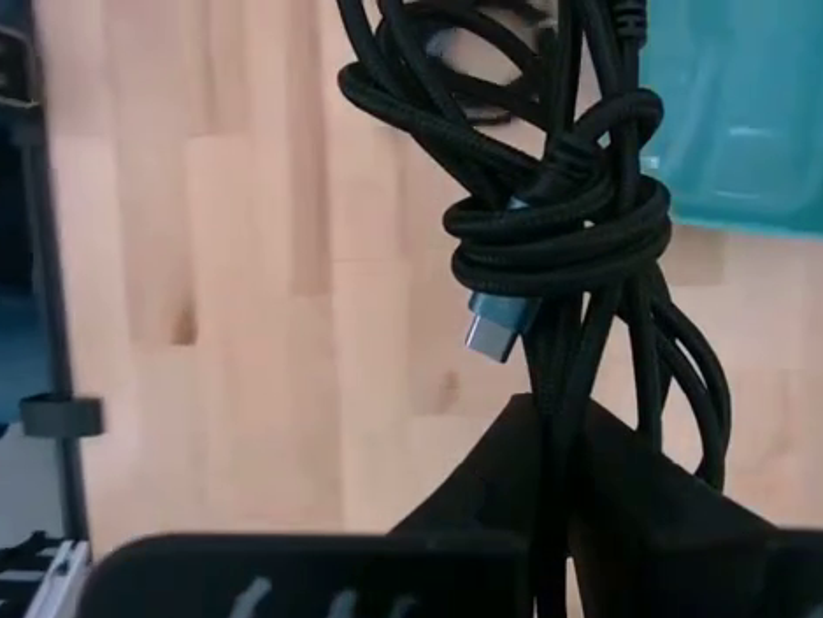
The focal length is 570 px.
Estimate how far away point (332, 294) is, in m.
0.348
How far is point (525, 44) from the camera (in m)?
0.302
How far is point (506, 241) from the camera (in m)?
0.088
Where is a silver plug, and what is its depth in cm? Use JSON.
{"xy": [493, 330], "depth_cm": 9.3}
